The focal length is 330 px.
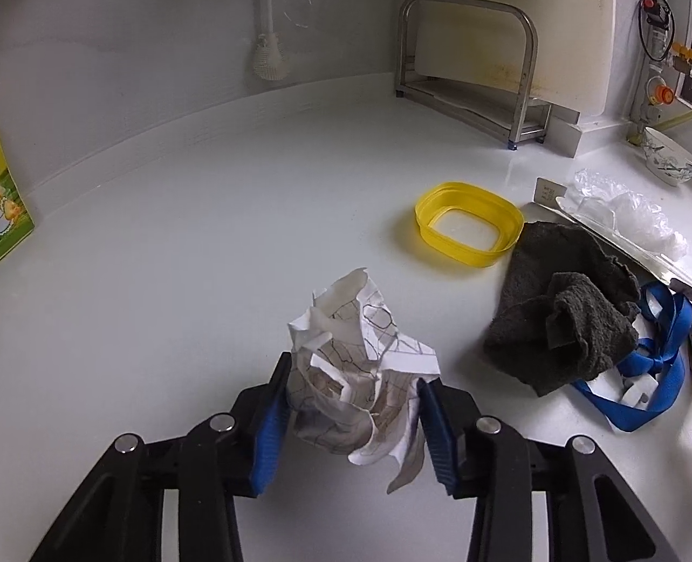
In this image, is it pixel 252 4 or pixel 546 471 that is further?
pixel 252 4

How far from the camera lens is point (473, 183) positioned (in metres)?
0.27

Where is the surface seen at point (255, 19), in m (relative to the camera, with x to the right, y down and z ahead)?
(-0.109, -0.303, 0.286)

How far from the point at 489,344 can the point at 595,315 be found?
5.3cm

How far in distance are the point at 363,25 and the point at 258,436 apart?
0.47 m

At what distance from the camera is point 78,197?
0.958 ft

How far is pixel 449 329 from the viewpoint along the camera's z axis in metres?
0.17

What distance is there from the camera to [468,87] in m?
0.38

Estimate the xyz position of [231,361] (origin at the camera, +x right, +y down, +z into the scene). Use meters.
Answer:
(-0.059, 0.041, 0.159)

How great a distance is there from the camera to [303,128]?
0.35 m

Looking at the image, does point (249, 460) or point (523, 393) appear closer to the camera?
point (249, 460)

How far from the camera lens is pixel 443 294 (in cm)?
18.5

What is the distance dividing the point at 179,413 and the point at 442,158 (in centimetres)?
30.0

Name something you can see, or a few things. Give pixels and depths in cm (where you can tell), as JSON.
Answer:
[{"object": "blue strap", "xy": [670, 346]}, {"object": "grey rag", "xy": [561, 316], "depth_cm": 11.1}, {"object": "yellow lid", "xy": [469, 224], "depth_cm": 22.7}, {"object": "white counter", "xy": [167, 267], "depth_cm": 20.6}]

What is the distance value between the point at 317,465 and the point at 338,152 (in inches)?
10.76

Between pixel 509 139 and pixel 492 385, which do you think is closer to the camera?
pixel 492 385

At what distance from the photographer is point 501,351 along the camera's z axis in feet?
0.46

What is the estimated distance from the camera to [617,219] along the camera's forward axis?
0.20 m
